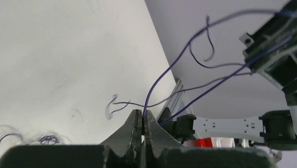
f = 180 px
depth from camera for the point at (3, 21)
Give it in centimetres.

31.2 centimetres

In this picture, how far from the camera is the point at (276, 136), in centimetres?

45.8 centimetres

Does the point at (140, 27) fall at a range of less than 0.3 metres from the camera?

No

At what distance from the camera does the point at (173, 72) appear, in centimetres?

92.0 centimetres

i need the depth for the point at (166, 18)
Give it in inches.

30.1 inches

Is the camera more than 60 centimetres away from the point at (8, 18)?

No

